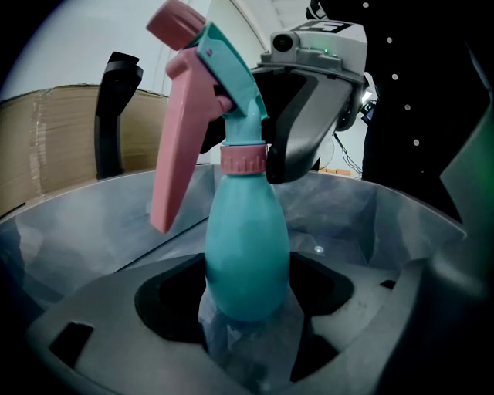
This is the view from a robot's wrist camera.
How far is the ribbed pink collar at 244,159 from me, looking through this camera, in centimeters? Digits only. 4.5
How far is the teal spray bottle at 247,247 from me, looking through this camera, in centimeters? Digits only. 4.7
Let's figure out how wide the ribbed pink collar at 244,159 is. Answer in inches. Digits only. 0.5
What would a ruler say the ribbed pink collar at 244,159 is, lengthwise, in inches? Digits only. 0.8
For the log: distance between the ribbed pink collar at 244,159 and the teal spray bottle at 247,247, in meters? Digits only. 0.036
